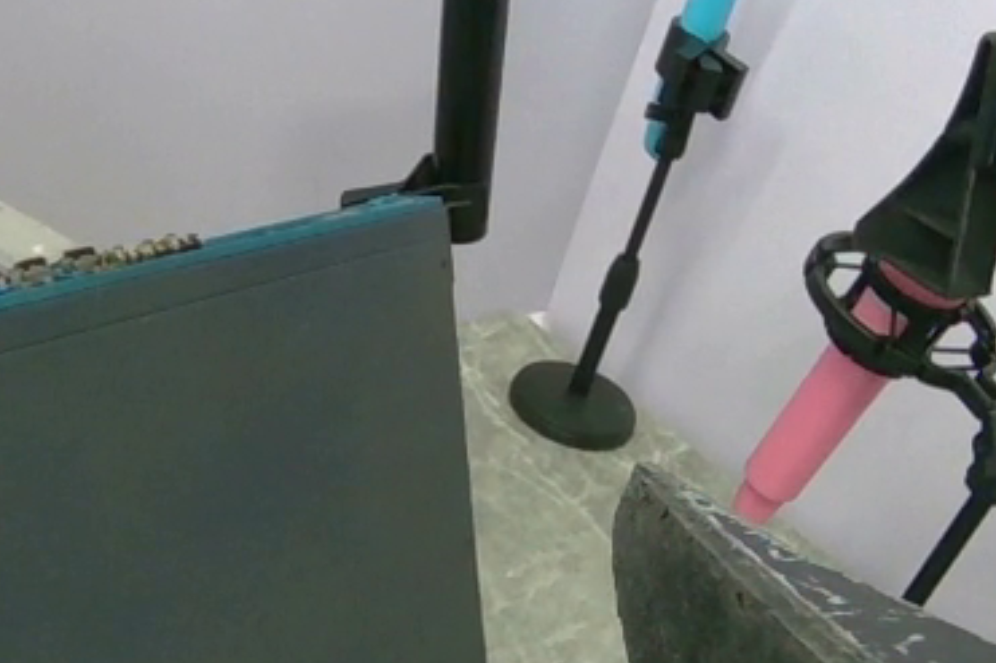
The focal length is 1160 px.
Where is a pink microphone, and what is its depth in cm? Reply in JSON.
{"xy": [836, 395], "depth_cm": 56.4}
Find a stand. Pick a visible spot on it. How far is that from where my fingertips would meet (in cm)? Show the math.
Where the fingertips would meet: at (298, 479), depth ≈ 14.9 cm
Stand: at (565, 401), depth ≈ 97.7 cm
Ahead = object depth − fingertip depth = 97.7 − 14.9 = 82.8 cm
Right of the fingertips ≈ 19.1 cm
Down from the fingertips ≈ 3.1 cm
Total distance = √(ahead² + right² + down²) = √(82.8² + 19.1² + 3.1²) = 85.0 cm
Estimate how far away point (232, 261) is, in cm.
50.5
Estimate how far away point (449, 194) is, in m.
0.66
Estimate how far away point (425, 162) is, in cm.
66.7
